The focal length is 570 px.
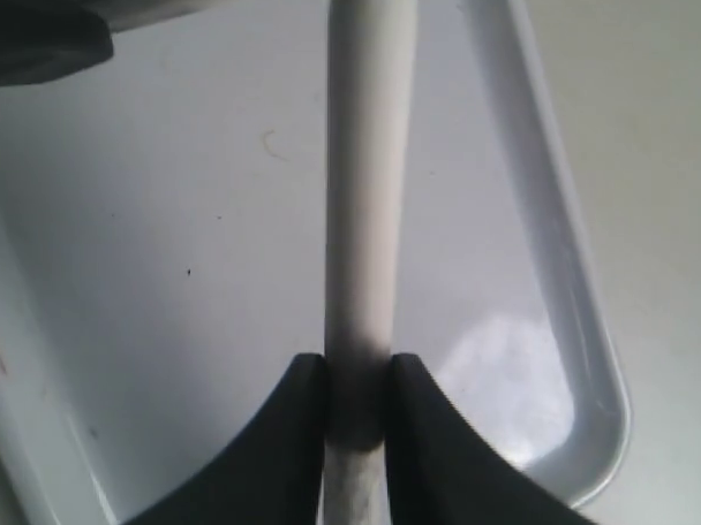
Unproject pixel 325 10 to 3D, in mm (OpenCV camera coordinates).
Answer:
(-9, -88, 196)

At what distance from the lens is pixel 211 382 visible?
0.187 metres

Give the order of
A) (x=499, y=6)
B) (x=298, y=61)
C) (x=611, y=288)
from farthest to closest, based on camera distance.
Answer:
(x=611, y=288)
(x=499, y=6)
(x=298, y=61)

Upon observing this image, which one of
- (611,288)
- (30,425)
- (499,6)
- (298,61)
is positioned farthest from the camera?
(611,288)

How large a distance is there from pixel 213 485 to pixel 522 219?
179 millimetres

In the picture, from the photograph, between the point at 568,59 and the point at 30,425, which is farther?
the point at 568,59

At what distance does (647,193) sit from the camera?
24.7 centimetres

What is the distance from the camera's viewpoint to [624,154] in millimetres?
242

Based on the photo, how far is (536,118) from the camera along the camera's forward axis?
220 mm

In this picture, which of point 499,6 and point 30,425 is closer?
point 30,425

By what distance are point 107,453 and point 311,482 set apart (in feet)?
0.401

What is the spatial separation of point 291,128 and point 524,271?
4.21 inches

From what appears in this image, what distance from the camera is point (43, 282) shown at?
16.9 cm

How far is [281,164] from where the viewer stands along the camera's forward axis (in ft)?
0.631

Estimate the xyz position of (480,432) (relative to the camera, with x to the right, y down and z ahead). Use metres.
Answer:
(0.049, 0.065, 0.220)

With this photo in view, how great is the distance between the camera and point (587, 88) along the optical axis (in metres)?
0.235

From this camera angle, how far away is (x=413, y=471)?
0.089m

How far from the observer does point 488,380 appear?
22.1 centimetres

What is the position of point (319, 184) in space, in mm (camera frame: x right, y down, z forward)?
(-11, -27, 197)

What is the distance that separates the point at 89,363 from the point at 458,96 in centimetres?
15.7

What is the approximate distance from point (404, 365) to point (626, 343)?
172 millimetres

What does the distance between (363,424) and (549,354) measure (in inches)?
5.53

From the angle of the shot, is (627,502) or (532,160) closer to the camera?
(532,160)
